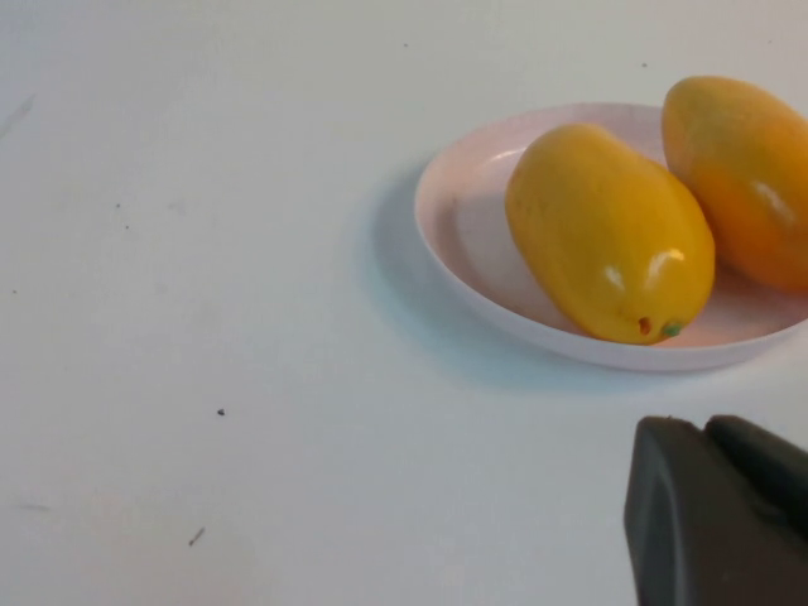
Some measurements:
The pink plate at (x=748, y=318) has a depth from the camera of 0.295 metres.
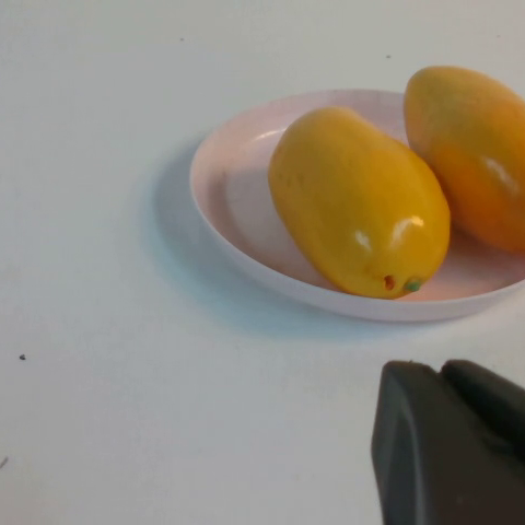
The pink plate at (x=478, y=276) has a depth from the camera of 0.295 metres.
